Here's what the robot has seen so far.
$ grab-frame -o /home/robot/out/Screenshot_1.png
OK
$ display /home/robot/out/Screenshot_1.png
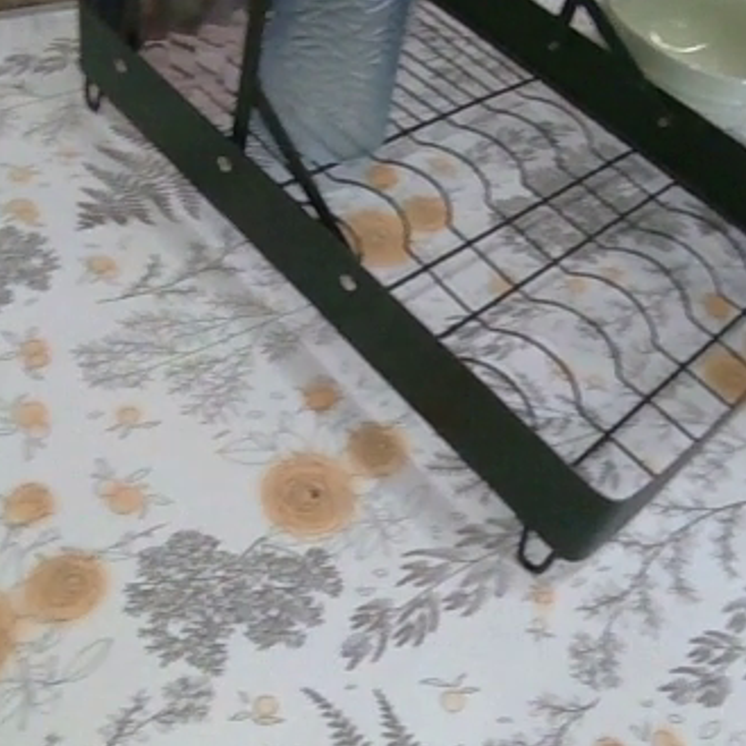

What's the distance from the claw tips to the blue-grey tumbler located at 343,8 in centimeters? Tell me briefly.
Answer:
Roughly 39.8 centimetres.
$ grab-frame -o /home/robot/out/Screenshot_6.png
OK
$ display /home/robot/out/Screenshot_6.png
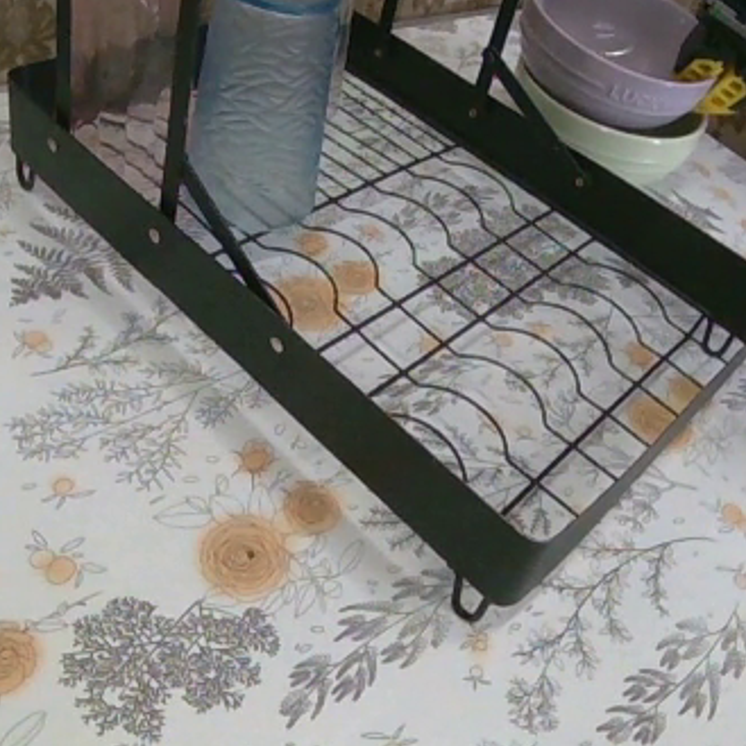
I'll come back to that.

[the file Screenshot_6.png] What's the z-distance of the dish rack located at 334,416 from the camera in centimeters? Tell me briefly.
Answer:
The depth is 40.4 centimetres.
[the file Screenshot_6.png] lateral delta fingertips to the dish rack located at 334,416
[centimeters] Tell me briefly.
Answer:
Should be 2.7 centimetres to the left.
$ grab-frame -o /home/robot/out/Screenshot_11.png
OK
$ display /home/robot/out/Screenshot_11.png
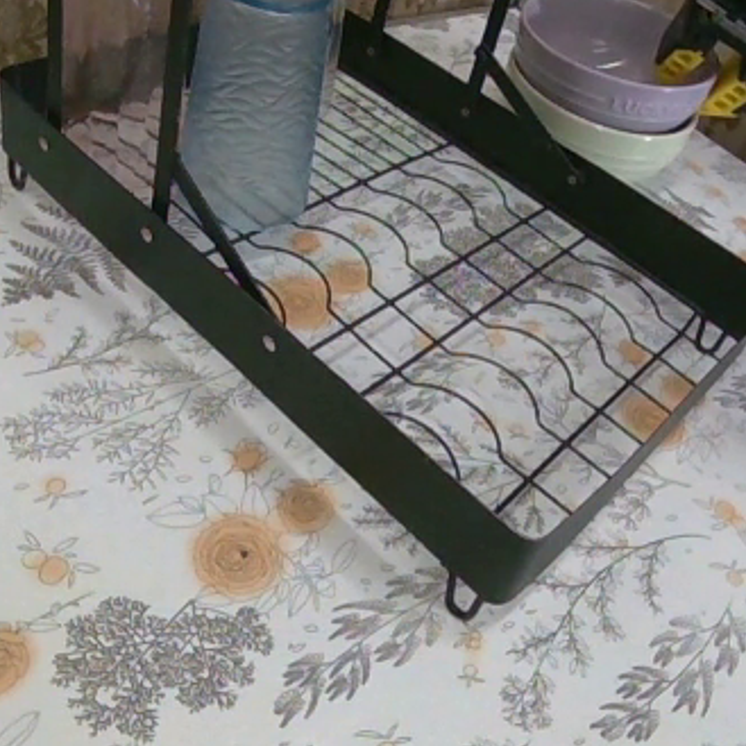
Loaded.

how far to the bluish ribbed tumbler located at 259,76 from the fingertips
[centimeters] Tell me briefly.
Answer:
About 41.0 centimetres from the bluish ribbed tumbler located at 259,76.
